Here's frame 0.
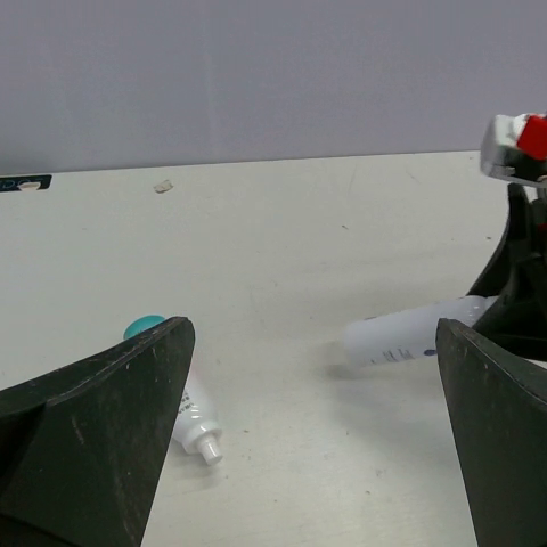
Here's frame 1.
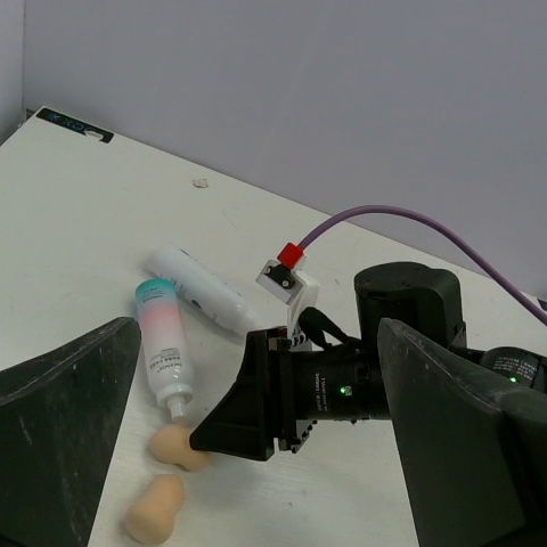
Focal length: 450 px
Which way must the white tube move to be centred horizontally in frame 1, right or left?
right
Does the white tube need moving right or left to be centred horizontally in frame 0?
left
